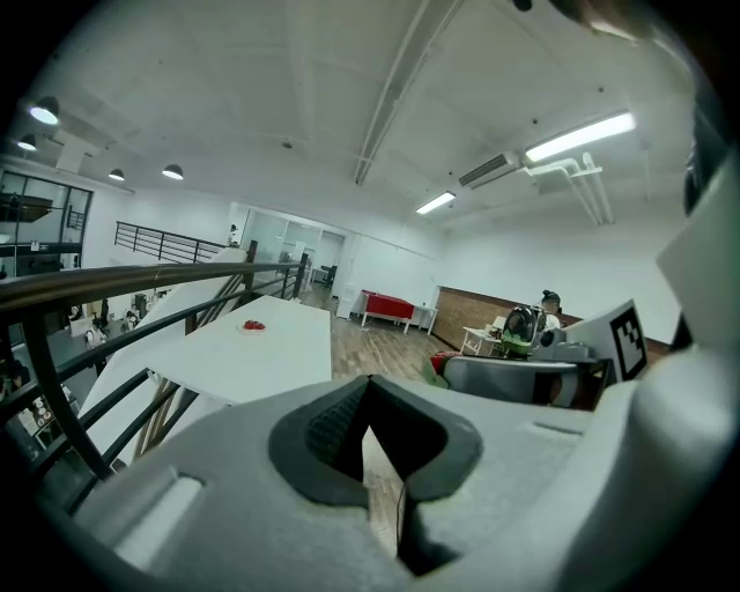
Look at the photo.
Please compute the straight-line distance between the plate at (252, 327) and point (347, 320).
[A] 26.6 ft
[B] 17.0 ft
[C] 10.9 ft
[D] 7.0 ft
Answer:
[C] 10.9 ft
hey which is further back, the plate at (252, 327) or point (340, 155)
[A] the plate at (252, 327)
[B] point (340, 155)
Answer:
[B] point (340, 155)
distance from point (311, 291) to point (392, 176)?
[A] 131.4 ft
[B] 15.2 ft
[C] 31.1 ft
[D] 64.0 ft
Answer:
[B] 15.2 ft
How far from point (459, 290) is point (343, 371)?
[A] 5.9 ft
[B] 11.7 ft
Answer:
[B] 11.7 ft
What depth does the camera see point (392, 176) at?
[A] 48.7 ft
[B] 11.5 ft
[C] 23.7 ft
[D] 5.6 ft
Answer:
[B] 11.5 ft
